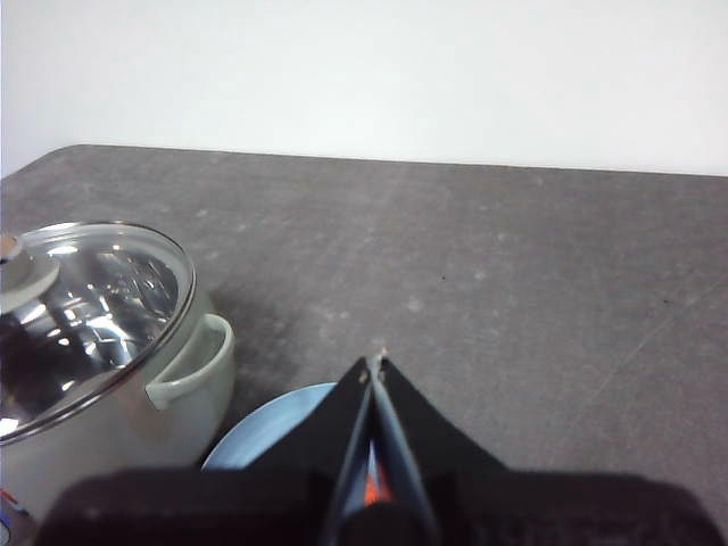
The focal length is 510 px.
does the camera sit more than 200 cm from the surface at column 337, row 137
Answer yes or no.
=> no
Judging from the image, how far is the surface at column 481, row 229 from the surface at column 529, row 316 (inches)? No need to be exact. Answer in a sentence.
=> Between the surface at column 481, row 229 and the surface at column 529, row 316, the distance is 6 in.
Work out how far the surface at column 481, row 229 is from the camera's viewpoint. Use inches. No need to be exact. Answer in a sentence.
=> From the viewpoint of this photo, the surface at column 481, row 229 is 25 in away.
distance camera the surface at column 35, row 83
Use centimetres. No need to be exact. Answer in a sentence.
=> The range from the camera to the surface at column 35, row 83 is 92 cm.
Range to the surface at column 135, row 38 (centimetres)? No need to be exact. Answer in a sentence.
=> The surface at column 135, row 38 appears at a camera distance of 81 cm.
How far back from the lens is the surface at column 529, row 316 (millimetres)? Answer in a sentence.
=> The z-distance from the camera to the surface at column 529, row 316 is 513 mm.
